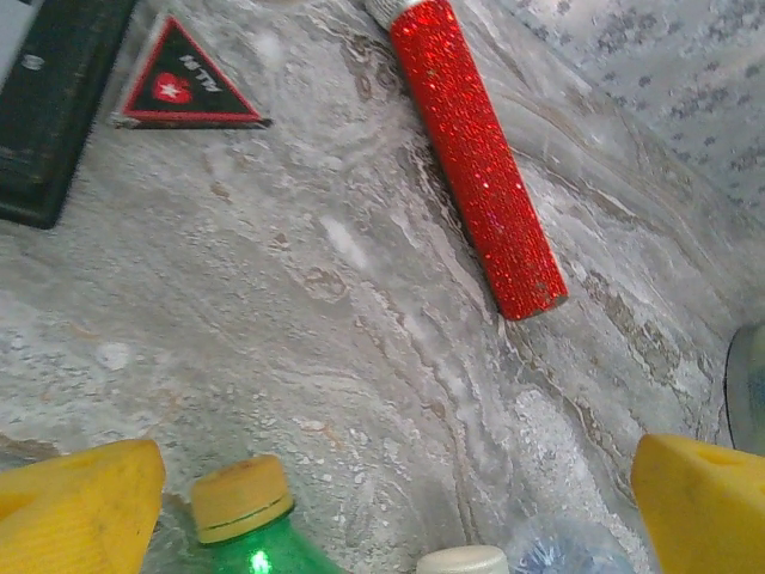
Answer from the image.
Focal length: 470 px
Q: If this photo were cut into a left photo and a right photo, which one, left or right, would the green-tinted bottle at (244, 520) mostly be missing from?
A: right
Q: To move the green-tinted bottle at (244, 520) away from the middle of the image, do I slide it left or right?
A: left
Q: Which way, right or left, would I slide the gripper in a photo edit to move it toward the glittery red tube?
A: right
